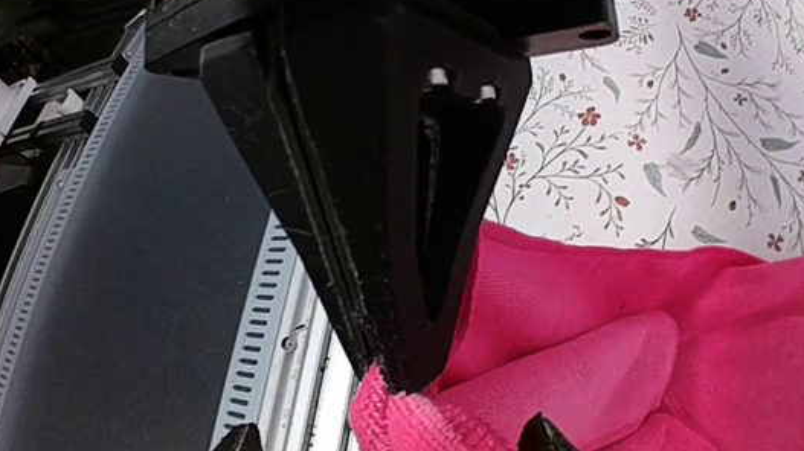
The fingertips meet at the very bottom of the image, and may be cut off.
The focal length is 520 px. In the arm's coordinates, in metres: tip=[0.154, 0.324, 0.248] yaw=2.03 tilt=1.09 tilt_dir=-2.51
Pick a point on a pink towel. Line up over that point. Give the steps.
Pink towel: at (705, 374)
Going straight down, the gripper lands at: (391, 446)
Error right in the picture: about 0.125 m
Error up in the picture: about 0.040 m
Picture right, in the arm's axes = (cos(yaw), sin(yaw)) = (cos(2.03), sin(2.03)) = (-0.443, 0.896)
Picture up, in the arm's axes = (-sin(yaw), cos(yaw)) = (-0.896, -0.443)
Move = error right * picture right + error up * picture up = 0.125 * (-0.443, 0.896) + 0.040 * (-0.896, -0.443) = (-0.091, 0.094) m
New position = tip + move = (0.154, 0.324) + (-0.091, 0.094) = (0.063, 0.418) m
Length of the move = sqrt((-0.091)^2 + 0.094^2) = 0.131 m
Already lined up (within 0.02 m)? 0.131 >= 0.02, so no
